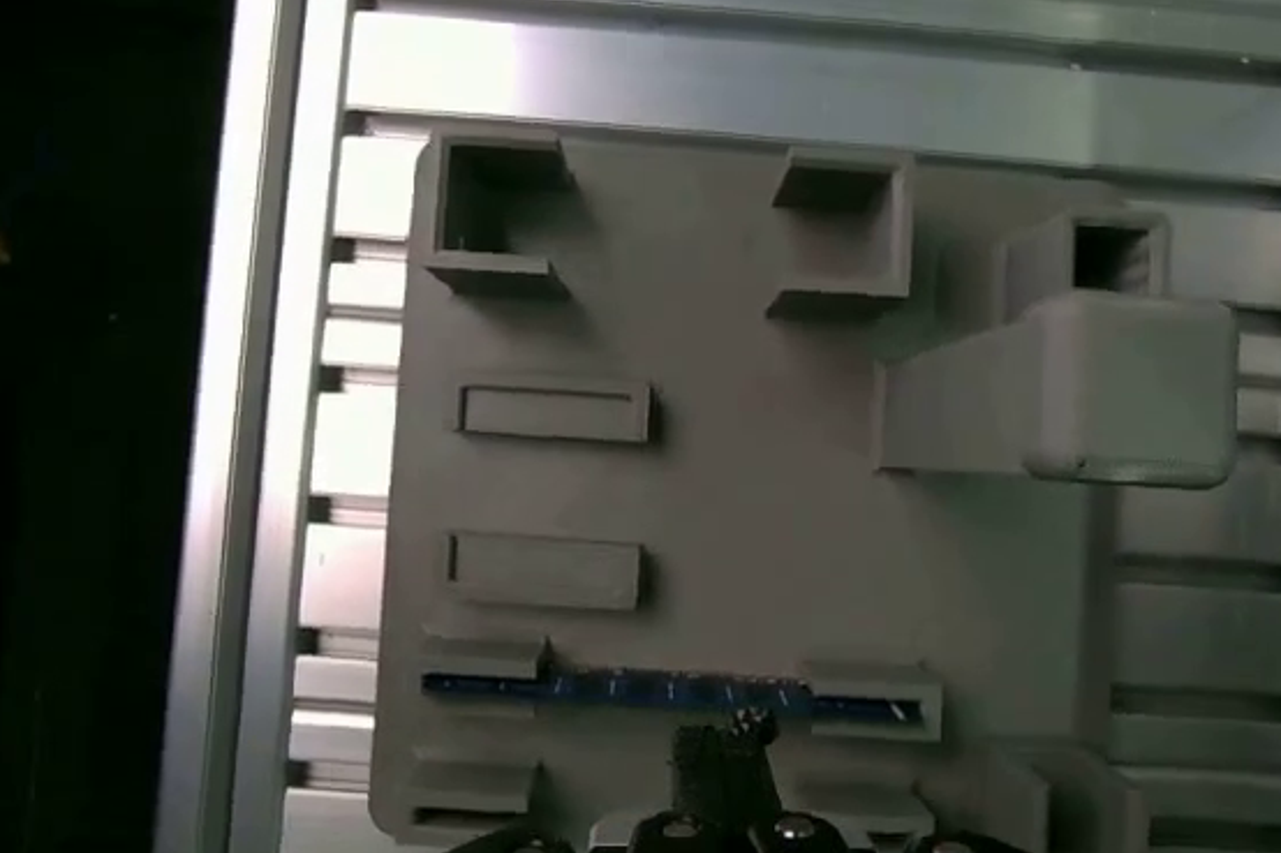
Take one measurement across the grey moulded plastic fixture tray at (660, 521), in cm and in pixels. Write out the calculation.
Physical size ≈ 21.2 cm
Edge pixels: (395, 481), (1103, 524)
Size in pixels = √((1103 - 395)² + (524 - 481)²) = 709 px
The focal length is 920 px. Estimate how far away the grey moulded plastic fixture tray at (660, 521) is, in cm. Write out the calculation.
Depth = focal length × physical size / size in pixels = 920 × 21.2 / 709 = 27.5 cm
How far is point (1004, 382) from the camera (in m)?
0.16
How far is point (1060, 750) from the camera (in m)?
0.26
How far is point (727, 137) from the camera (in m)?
0.28
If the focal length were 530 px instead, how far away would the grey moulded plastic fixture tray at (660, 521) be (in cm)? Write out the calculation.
Depth = focal length × physical size / size in pixels = 530 × 21.2 / 709 = 15.8 cm
